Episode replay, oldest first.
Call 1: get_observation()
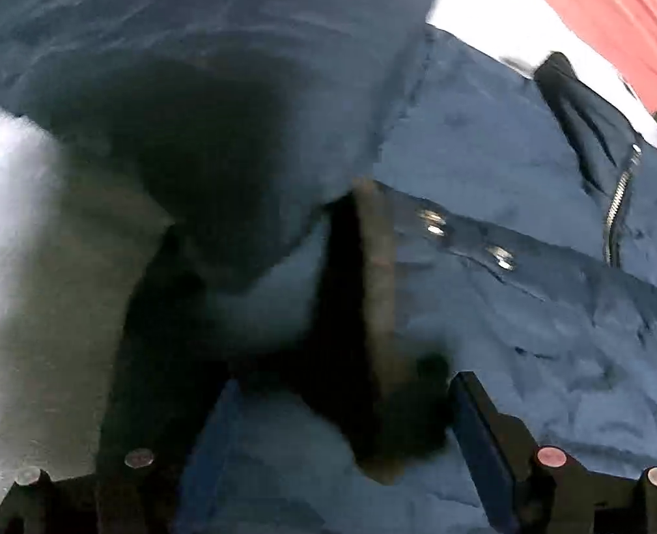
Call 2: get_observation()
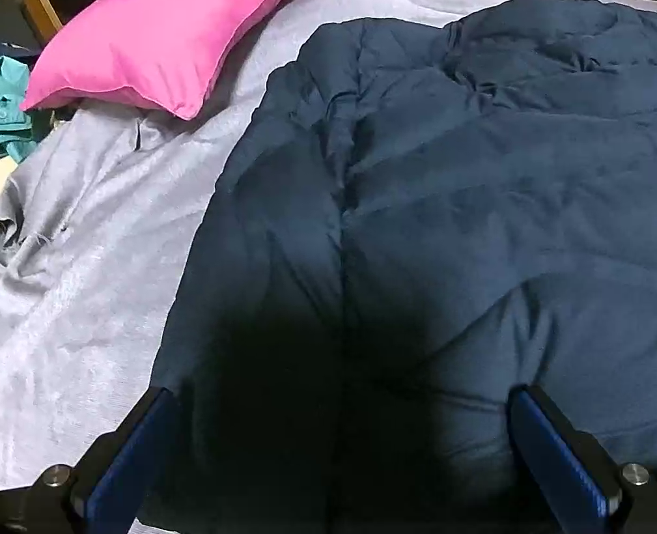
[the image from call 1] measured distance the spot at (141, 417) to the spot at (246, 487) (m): 0.039
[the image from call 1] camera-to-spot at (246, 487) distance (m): 0.107
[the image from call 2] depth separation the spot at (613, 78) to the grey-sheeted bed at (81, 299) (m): 0.143
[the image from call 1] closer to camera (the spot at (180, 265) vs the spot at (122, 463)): spot at (122, 463)
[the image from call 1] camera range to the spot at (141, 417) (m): 0.106
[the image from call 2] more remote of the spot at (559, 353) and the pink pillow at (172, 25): pink pillow at (172, 25)
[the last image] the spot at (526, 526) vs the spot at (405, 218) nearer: spot at (526, 526)
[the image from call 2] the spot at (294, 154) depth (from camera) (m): 0.189
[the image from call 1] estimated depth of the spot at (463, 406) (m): 0.098
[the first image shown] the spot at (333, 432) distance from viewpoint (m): 0.120
